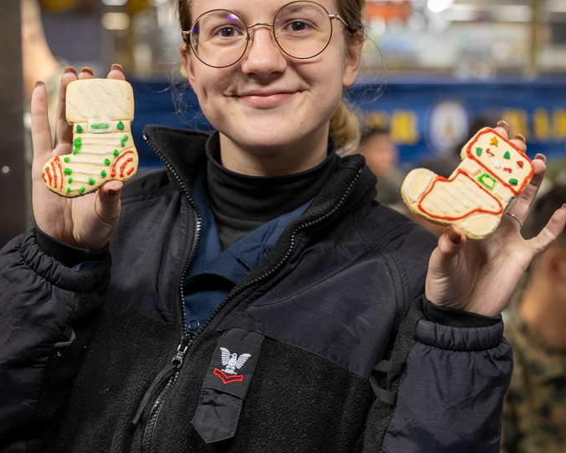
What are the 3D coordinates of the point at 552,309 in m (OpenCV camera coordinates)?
(0.73, 0.22, 2.34)

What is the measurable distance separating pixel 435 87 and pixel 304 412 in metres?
5.82

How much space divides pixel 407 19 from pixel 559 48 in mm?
4395

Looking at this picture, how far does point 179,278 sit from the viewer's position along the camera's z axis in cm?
125

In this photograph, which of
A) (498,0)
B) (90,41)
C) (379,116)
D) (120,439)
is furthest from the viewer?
(498,0)

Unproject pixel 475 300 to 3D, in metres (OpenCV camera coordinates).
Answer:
(0.24, 0.09, 1.09)

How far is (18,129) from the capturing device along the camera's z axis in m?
1.63

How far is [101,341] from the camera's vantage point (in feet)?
4.20

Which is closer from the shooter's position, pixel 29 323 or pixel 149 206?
pixel 29 323

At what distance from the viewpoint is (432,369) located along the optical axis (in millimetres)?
1060

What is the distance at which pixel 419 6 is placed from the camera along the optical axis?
31.2ft

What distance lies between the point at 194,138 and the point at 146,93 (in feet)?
15.6

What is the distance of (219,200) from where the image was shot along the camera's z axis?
53.1 inches

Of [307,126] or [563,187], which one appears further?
[563,187]

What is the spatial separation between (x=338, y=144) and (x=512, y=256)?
499 mm

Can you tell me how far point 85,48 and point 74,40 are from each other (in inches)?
5.3

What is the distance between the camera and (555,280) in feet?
7.74

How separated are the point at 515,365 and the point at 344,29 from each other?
1.28 m

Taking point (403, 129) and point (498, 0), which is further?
point (498, 0)

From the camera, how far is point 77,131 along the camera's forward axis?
3.99ft

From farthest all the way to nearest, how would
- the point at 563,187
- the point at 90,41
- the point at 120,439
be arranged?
the point at 90,41
the point at 563,187
the point at 120,439

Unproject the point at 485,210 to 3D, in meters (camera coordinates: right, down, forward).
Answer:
(0.25, -0.02, 1.08)

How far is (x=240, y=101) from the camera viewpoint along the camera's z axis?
1.23 metres
